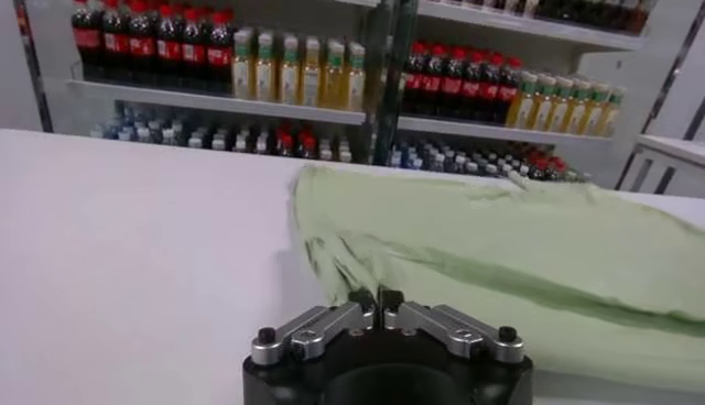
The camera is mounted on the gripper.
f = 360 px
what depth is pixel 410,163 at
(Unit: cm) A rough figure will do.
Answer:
About 134 centimeters from the camera.
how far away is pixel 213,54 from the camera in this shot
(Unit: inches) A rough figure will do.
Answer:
It's roughly 43 inches from the lens.
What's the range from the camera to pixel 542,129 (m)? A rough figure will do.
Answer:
I'd estimate 1.34 meters.
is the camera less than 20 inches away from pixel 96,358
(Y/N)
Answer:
Y
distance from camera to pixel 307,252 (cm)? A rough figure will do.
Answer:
The camera is 32 centimeters from pixel 307,252.
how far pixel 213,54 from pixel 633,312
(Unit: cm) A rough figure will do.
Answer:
~116 centimeters
